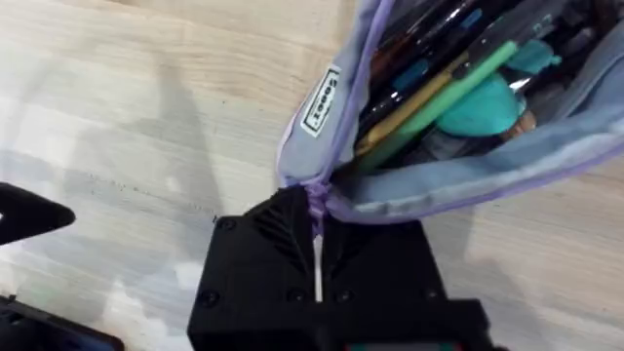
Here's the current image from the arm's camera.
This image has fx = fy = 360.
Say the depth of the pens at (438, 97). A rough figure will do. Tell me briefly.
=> Estimated at 8 inches.
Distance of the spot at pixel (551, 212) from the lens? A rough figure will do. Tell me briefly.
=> 9 inches from the camera.
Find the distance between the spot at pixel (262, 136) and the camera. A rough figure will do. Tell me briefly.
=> 10 inches, roughly.
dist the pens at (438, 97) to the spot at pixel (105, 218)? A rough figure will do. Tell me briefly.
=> Estimated: 11 inches.
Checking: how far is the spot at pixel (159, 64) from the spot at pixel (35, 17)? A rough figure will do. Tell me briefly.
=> Best guess: 4 inches.
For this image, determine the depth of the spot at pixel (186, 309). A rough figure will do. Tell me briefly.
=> It's roughly 12 inches from the lens.
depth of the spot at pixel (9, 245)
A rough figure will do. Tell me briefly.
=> It's about 13 inches away.
